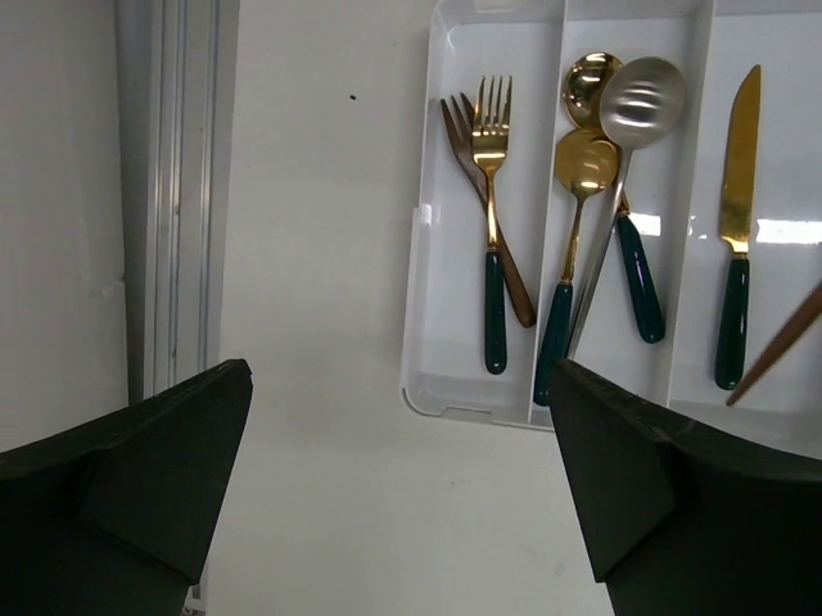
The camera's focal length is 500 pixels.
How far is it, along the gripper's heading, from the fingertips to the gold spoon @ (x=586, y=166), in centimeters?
19
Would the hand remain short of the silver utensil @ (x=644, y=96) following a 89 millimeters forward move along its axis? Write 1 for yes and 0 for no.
1
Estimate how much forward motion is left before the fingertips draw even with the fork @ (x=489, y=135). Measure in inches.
9
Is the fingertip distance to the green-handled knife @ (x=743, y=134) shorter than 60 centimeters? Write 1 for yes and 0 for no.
1
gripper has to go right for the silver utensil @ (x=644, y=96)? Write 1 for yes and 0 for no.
1
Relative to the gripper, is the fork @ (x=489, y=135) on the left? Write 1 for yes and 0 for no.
0
